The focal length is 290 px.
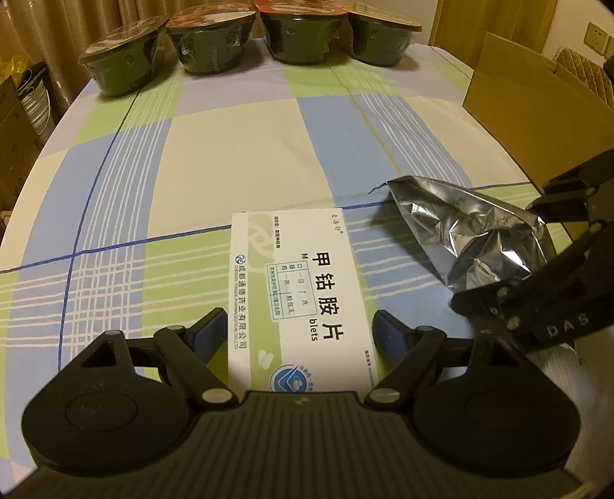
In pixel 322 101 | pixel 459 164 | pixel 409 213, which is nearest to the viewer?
pixel 409 213

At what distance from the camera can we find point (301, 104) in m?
0.30

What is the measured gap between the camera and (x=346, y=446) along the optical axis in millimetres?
46

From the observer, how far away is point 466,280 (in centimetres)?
15.8

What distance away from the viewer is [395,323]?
12.1 cm

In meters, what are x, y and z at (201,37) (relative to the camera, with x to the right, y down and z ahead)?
(-0.127, -0.263, 0.277)

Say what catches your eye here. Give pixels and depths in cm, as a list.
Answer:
- brown cardboard box (525,104): 22.5 cm
- white rectangular cardboard medicine box (303,292): 14.8 cm

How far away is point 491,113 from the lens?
286mm

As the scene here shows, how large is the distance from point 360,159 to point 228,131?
0.431 ft

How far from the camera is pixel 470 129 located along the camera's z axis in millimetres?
300

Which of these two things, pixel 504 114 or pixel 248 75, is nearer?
pixel 504 114

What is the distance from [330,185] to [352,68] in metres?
0.27

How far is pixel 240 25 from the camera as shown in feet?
0.95

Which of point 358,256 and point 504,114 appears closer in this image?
point 358,256

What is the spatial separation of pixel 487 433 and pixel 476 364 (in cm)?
3.0

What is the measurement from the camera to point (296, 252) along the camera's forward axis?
164mm

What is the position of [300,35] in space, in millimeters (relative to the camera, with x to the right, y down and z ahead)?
(-1, -287, 317)

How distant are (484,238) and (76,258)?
288 millimetres
